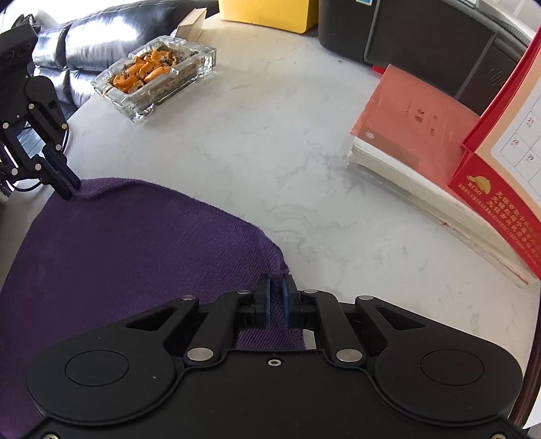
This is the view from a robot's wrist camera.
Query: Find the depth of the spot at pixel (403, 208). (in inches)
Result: approximately 8.3 inches
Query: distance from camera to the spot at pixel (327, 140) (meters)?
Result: approximately 0.239 meters
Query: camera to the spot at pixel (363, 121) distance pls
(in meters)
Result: approximately 0.209 meters
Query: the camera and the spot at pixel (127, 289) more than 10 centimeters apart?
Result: yes
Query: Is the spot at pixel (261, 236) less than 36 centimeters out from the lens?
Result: yes
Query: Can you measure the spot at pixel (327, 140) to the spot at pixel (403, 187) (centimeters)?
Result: approximately 8.8 centimeters
